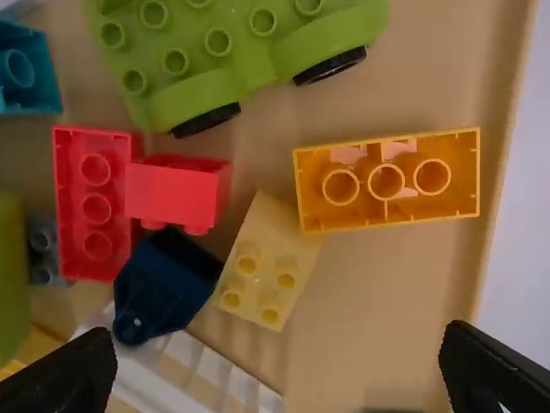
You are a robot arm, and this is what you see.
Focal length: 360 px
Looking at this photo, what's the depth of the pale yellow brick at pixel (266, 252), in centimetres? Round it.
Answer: About 14 centimetres from the camera.
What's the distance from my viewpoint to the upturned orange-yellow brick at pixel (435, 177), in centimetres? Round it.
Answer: The depth is 13 centimetres.
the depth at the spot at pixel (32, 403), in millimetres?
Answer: Its depth is about 63 millimetres.
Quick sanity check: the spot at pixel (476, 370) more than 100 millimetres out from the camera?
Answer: no
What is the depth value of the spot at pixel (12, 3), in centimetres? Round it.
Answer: Approximately 14 centimetres.
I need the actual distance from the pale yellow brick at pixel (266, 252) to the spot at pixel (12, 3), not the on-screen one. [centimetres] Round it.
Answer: Somewhere around 14 centimetres.
